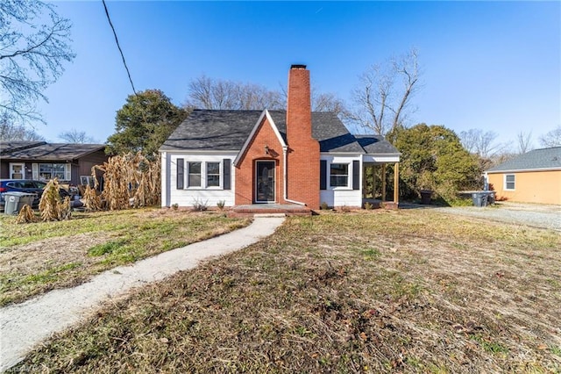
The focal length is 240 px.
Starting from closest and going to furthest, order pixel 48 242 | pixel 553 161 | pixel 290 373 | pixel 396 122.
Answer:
pixel 290 373, pixel 48 242, pixel 553 161, pixel 396 122

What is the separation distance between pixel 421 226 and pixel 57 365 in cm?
983

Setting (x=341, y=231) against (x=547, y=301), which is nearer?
(x=547, y=301)

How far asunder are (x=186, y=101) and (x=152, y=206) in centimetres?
2182

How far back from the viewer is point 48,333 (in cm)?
248

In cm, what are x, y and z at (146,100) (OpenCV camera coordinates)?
(-1238, -800, 2269)

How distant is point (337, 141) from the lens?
45.0ft

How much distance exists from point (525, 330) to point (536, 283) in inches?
78.3

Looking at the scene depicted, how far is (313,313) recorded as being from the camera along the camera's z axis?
2922 mm

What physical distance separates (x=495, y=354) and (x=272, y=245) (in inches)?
171

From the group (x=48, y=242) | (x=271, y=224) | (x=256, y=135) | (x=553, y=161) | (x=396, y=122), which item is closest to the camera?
(x=48, y=242)

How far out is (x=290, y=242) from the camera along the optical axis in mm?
6305

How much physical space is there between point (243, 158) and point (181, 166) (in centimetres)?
335

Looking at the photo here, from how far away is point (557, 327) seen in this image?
9.06 feet

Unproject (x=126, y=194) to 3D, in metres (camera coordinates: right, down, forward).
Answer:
(-8.46, 0.41, 13.46)

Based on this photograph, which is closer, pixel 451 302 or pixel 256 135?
pixel 451 302

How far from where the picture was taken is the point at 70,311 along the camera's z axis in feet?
9.62

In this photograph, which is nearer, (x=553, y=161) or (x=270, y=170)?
(x=270, y=170)

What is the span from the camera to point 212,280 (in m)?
3.84

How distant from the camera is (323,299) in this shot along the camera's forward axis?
10.8 feet

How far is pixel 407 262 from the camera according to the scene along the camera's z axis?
4918 millimetres

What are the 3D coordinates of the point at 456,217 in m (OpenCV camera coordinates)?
(8.12, 1.40, 11.32)

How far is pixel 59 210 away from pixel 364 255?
453 inches
